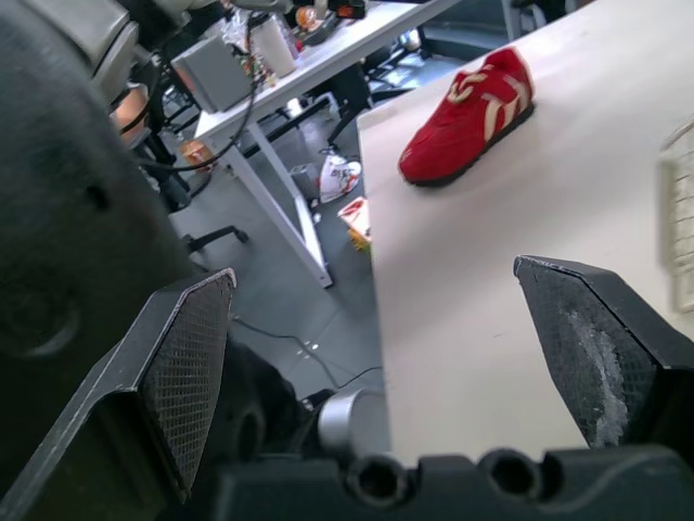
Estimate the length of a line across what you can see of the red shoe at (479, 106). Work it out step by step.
Physical span: about 15.5 cm
Edges: (402, 173), (526, 67)
Span in the image = sqrt((526 - 402)^2 + (173 - 67)^2) = 163 px
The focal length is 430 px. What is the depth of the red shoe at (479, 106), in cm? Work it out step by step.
Depth = focal length * physical span / span in the image = 430 * 15.5 / 163 = 40.9 cm
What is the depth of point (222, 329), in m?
0.098
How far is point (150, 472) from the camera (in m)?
0.066
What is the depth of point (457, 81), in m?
0.427
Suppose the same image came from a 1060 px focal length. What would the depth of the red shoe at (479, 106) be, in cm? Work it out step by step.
Depth = focal length * physical span / span in the image = 1060 * 15.5 / 163 = 100.8 cm
